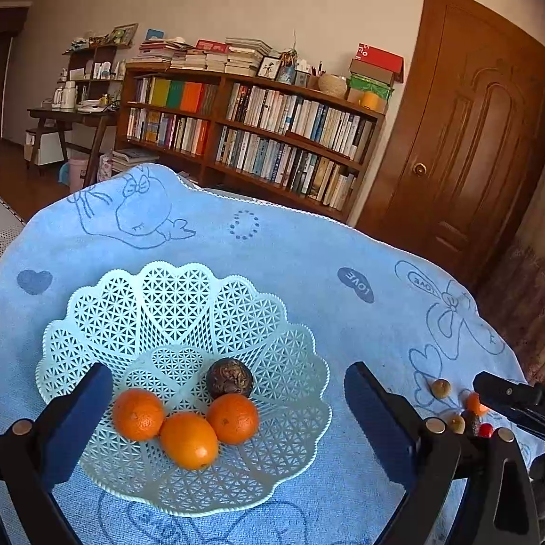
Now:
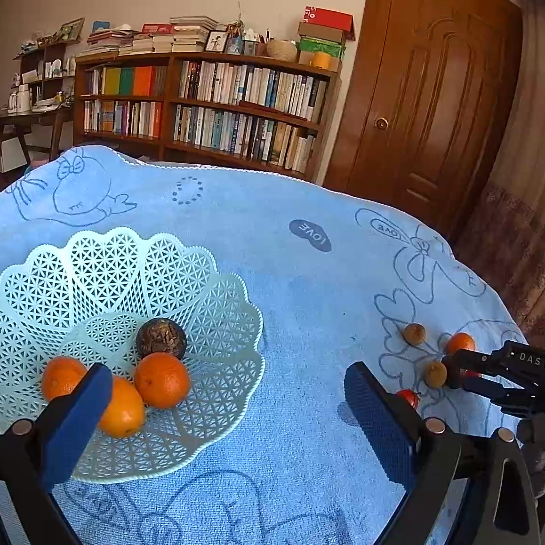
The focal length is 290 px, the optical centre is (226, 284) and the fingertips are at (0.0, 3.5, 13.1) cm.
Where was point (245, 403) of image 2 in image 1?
[314, 447]
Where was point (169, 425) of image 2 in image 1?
[236, 460]
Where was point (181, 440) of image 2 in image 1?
[252, 476]
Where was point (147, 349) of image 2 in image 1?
[219, 388]
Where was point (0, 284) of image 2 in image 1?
[70, 305]
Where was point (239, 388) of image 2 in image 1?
[306, 432]
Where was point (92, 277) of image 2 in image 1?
[160, 308]
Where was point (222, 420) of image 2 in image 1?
[292, 460]
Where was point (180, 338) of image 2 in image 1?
[250, 380]
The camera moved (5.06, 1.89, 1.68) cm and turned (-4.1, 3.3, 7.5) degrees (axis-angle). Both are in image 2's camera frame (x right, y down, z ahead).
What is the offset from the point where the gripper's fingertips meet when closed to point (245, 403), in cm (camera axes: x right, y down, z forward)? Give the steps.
Same point in image 1: (314, 447)
Lens distortion: too large to triangulate
Depth by eye ≈ 15.8 cm
Right of the camera ≈ 1.1 cm
Down from the camera ≈ 6.9 cm
Offset = (right, down, depth) - fingertips = (1.1, 6.9, 15.8) - (0.0, 3.5, 13.1) = (1.1, 3.4, 2.7) cm
Would closing now pinch that exact spot? no
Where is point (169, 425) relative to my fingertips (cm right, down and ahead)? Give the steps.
Same point in image 1: (236, 460)
Lens distortion: too large to triangulate
Depth by eye ≈ 17.1 cm
Right of the camera ≈ -3.7 cm
Down from the camera ≈ 9.2 cm
Offset = (right, down, depth) - fingertips = (-3.7, 9.2, 17.1) - (0.0, 3.5, 13.1) = (-3.7, 5.7, 4.0) cm
Would closing now pinch that exact spot? no
